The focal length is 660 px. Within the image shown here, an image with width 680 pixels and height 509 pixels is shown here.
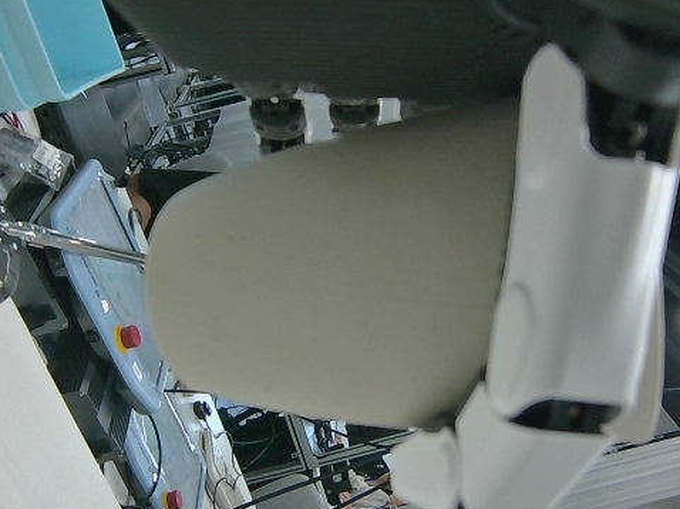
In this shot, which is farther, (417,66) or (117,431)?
(117,431)

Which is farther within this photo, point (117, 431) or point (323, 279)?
point (117, 431)

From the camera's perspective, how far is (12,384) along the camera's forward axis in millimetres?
578

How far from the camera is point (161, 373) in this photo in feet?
2.96

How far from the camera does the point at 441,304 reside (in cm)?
10.1

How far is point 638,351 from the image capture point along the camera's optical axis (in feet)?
0.26

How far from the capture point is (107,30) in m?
0.73

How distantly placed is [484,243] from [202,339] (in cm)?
5.6

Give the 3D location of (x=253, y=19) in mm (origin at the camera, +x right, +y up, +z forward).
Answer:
(-11, 30, 84)

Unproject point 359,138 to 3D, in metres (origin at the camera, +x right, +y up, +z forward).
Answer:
(0.003, 0.020, 0.115)

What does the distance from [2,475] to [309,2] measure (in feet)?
1.85

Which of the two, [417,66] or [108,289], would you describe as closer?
[417,66]

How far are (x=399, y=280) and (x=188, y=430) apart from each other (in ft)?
3.85

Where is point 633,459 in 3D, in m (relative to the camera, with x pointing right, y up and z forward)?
(0.337, -0.236, 0.744)

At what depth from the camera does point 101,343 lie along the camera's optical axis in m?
0.77

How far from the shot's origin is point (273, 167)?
4.73 inches

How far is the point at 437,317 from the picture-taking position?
0.10 meters

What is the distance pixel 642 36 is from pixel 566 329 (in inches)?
1.34

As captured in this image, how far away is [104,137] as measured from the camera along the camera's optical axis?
1138 millimetres

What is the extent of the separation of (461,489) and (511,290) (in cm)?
3.7

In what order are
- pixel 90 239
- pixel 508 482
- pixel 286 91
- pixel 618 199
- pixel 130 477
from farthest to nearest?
1. pixel 130 477
2. pixel 90 239
3. pixel 286 91
4. pixel 508 482
5. pixel 618 199

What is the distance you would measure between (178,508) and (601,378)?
1011mm

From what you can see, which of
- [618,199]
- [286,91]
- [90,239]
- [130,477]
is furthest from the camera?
[130,477]
